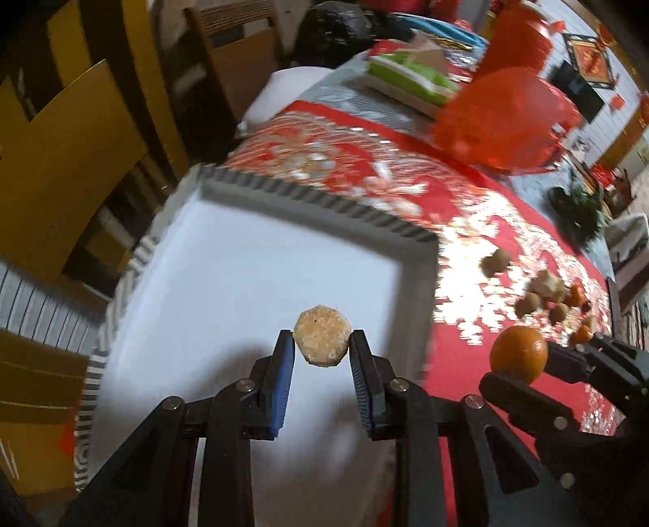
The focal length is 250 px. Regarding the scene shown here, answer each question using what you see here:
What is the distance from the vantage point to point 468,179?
278mm

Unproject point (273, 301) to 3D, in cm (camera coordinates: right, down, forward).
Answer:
(-3.7, 2.2, 18.6)

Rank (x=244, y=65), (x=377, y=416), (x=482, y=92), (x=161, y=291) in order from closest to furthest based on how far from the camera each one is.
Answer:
1. (x=377, y=416)
2. (x=161, y=291)
3. (x=482, y=92)
4. (x=244, y=65)

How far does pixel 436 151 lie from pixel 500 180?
130 mm

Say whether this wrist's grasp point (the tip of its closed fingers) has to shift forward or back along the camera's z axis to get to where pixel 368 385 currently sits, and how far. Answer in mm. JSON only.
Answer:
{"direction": "back", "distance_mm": 53}

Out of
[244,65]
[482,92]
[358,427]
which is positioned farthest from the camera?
[244,65]

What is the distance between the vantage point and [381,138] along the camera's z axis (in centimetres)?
28.6

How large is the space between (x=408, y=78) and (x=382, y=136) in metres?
0.15

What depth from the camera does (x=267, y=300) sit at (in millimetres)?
186

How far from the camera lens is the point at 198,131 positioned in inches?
24.76

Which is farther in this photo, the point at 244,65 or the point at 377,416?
the point at 244,65

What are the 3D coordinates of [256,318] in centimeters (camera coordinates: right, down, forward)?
(-4.9, 3.4, 18.0)

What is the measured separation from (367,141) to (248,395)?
30.3 cm

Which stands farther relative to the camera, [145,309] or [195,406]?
[145,309]

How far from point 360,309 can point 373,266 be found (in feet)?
0.13

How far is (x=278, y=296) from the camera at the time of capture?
18.8 centimetres

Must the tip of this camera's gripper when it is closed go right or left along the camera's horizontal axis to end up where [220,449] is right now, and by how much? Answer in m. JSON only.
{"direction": "left", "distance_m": 0.026}

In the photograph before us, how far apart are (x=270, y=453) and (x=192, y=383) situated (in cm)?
7.7

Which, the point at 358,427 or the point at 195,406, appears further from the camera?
the point at 358,427

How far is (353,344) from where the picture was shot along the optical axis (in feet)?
0.35

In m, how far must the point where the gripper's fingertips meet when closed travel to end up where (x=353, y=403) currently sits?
0.07

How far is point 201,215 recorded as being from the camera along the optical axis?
8.20 inches

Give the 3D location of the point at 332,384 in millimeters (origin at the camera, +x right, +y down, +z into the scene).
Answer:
(7, 81, 166)

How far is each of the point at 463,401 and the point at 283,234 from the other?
7.18 inches

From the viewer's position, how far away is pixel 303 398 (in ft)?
0.53

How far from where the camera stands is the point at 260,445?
0.14 m

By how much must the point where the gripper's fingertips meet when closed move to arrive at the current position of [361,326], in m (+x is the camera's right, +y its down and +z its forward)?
(0.030, 0.007, 0.055)
